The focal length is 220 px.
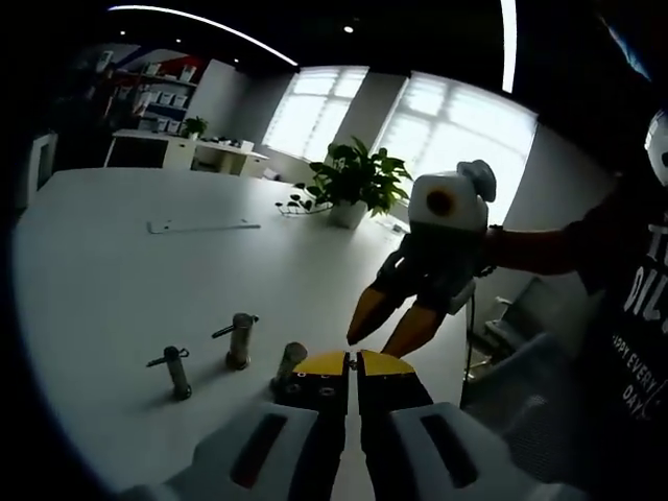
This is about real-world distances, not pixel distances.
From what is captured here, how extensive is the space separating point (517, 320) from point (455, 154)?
1949 millimetres

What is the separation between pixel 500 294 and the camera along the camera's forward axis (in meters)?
2.022

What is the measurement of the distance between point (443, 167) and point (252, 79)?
202.71 inches

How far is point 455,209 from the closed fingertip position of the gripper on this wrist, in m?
0.141

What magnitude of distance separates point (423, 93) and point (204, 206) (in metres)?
2.960

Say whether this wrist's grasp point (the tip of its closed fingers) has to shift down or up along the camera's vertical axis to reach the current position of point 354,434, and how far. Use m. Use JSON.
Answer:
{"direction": "down", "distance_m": 0.124}

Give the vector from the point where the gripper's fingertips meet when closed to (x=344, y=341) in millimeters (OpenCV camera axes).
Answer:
(-9, 67, 187)

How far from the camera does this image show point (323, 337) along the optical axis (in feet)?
0.961

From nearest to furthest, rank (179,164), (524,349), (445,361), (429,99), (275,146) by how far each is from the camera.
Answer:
1. (524,349)
2. (445,361)
3. (179,164)
4. (429,99)
5. (275,146)

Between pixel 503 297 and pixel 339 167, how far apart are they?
2265 mm

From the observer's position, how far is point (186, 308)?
218 millimetres

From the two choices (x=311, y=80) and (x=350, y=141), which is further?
(x=311, y=80)

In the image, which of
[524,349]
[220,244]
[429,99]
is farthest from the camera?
[429,99]

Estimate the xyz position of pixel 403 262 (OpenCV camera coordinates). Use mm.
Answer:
(51, 7, 200)

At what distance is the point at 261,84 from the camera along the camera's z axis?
3.814 metres

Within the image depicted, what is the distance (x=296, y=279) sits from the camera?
1.319ft

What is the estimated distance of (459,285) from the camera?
0.161 m

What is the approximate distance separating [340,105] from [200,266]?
351.3 centimetres

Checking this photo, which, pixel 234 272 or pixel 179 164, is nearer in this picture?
pixel 234 272

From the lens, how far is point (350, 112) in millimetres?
2643

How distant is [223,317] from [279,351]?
8.2cm

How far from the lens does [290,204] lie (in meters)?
0.704

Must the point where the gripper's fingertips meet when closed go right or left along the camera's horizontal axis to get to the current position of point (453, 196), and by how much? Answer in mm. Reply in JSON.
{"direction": "right", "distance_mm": 84}

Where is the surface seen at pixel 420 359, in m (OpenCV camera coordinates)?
(0.119, 0.174, 0.326)

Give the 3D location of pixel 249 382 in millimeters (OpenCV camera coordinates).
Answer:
(-99, 129, 180)

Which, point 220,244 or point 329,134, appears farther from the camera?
point 329,134

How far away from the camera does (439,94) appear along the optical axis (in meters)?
2.118
